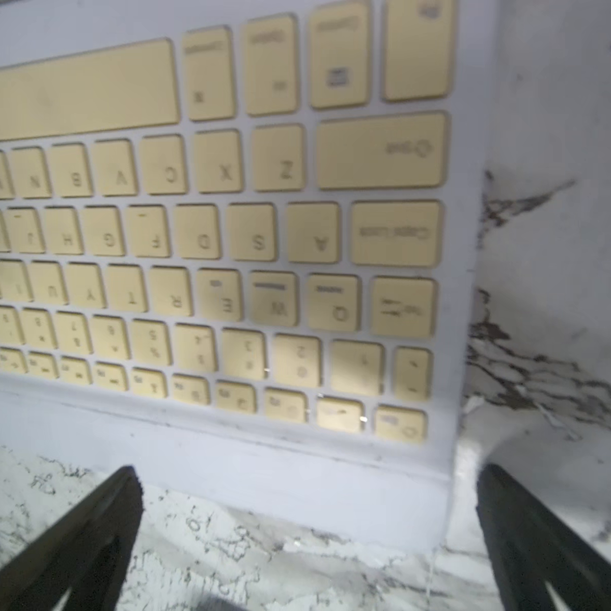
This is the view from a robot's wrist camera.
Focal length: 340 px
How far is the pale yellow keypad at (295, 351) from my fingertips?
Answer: 1.5 inches
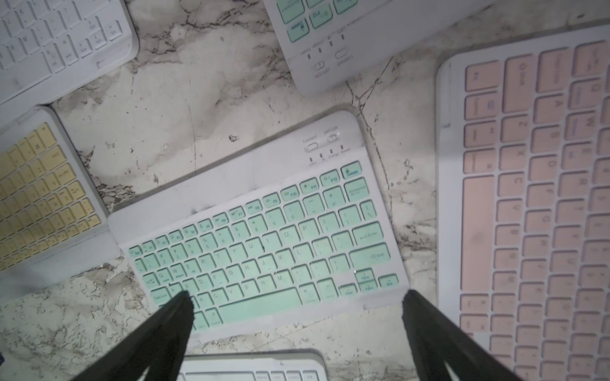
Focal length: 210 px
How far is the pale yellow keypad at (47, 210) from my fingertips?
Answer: 11.8 inches
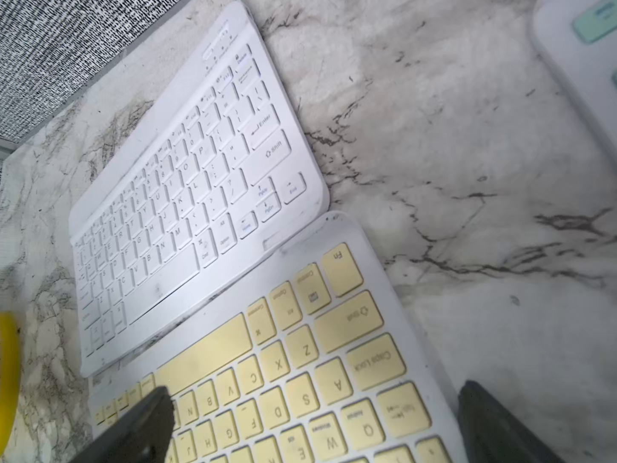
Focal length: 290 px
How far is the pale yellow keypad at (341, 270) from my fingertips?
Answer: 2.1 inches
